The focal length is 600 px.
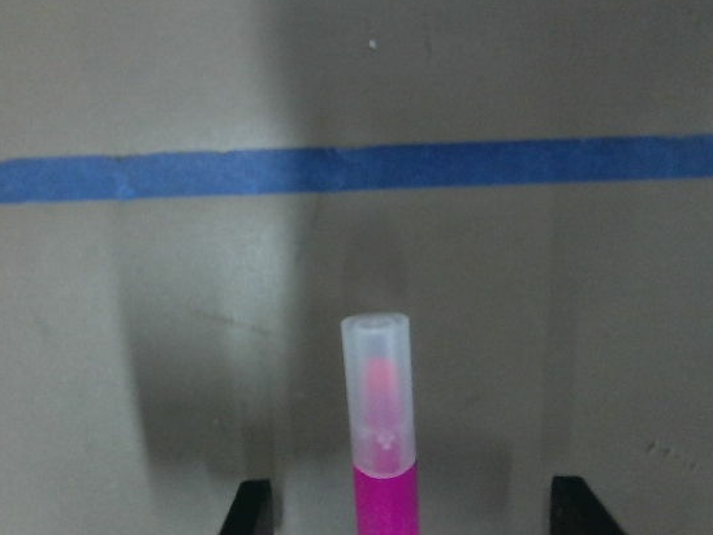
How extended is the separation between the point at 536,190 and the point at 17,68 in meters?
0.119

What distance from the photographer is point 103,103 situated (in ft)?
0.443

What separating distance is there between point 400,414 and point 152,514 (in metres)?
0.069

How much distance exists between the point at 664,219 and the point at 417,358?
0.067 metres

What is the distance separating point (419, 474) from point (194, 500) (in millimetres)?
58

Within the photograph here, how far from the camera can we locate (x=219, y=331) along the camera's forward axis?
5.71 inches

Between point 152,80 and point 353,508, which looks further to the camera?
point 353,508

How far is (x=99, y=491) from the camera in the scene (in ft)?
0.497

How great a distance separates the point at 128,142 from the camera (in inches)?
5.38

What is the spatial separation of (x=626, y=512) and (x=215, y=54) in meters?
0.153

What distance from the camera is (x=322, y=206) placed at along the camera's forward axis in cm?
14.0

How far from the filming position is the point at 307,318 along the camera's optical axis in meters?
0.145

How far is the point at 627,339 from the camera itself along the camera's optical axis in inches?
5.83

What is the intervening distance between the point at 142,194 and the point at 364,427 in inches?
2.96

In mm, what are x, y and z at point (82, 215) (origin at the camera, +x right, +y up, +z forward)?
(-63, 12, 139)

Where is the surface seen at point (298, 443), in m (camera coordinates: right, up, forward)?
(-0.015, -0.044, 0.151)

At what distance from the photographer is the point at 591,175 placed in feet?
0.462

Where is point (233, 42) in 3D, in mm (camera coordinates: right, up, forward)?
(-27, 49, 133)

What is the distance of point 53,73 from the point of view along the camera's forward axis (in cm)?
13.4
